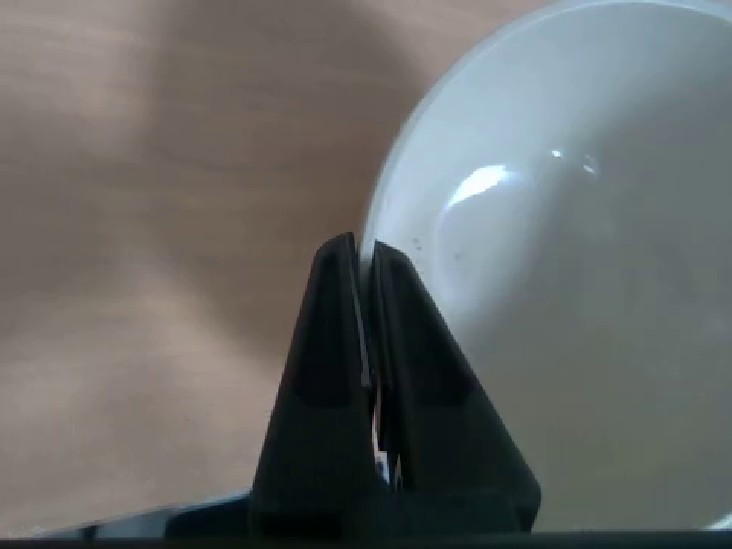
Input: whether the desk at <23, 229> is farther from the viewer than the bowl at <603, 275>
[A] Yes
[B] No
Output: B
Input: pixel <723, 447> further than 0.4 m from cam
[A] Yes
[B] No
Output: B
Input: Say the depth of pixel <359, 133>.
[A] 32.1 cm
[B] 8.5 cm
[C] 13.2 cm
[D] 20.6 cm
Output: D
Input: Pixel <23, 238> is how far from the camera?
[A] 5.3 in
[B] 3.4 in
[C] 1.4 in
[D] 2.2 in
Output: A
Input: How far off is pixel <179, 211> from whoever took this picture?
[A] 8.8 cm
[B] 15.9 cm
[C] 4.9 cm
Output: B
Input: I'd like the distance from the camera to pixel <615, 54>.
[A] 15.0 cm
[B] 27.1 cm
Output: A
